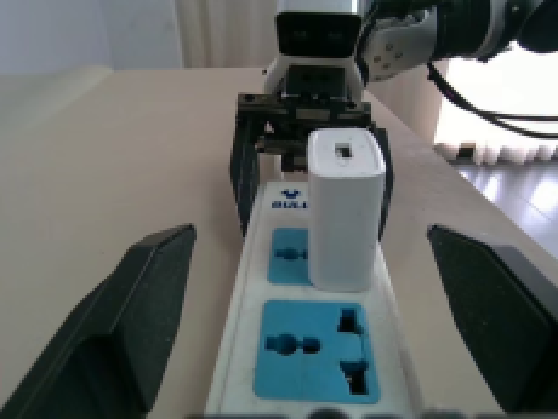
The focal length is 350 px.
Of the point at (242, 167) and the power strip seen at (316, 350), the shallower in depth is the power strip seen at (316, 350).
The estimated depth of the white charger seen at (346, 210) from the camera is 0.112 m.
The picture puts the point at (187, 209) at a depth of 0.243 m.
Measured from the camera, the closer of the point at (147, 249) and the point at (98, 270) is the point at (147, 249).
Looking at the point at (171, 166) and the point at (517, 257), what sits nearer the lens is the point at (517, 257).
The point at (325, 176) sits 0.107 m from the camera.
